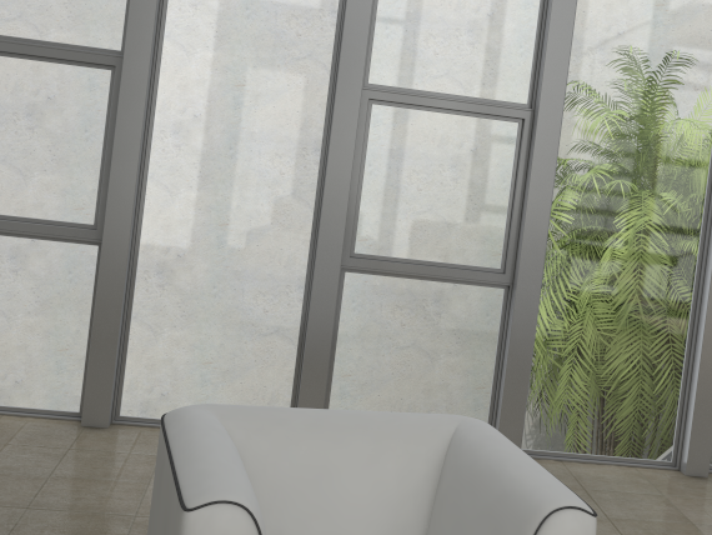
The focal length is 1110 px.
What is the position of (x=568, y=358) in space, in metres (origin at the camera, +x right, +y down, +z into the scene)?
(1.00, 0.43, 5.18)

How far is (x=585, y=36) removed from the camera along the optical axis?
4999 millimetres

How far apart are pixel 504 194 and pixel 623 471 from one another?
55.0 inches

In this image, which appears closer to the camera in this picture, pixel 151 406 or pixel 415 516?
pixel 415 516

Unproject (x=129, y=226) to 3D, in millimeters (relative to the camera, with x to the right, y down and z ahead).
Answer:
(-970, -179, 4874)

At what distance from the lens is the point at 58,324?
502 cm

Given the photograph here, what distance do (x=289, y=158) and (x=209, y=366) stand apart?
1.00 m

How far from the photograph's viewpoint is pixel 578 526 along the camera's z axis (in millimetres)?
2192

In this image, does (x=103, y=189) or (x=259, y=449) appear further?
(x=103, y=189)

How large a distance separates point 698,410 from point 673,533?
0.96 m

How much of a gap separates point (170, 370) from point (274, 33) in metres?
1.57

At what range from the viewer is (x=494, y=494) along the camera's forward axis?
2379mm

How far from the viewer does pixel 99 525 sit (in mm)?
3827

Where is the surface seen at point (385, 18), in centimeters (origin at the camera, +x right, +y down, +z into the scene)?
(13, -112, 494)

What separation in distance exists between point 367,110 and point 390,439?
8.41 feet

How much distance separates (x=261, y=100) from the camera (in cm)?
495

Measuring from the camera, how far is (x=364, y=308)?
200 inches

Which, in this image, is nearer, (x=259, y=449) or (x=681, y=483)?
(x=259, y=449)

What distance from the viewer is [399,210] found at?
505 centimetres

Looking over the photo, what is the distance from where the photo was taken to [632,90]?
5.04 meters

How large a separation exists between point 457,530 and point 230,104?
289 centimetres
